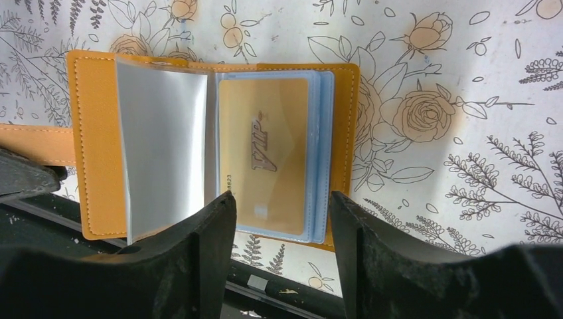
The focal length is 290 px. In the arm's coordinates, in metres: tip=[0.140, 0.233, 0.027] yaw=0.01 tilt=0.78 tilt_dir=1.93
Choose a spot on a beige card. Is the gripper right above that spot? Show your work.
Beige card: at (264, 147)
Spot straight below the gripper: (287, 194)
Offset right in the image ≈ -0.013 m
Offset up in the image ≈ 0.025 m
Image right, in the arm's axes = (cos(yaw), sin(yaw)) = (cos(0.01), sin(0.01)) = (1.000, 0.010)
Image up, in the arm's axes = (-sin(yaw), cos(yaw)) = (-0.010, 1.000)
Move = offset right · image right + offset up · image up = -0.013 · (1.000, 0.010) + 0.025 · (-0.010, 1.000) = (-0.013, 0.025) m
New position = tip + move = (0.140, 0.233) + (-0.013, 0.025) = (0.127, 0.258) m
Length of the move = √((-0.013)² + 0.025²) = 0.028 m
Lined up (within 0.02 m)? 0.028 ≥ 0.02, so no
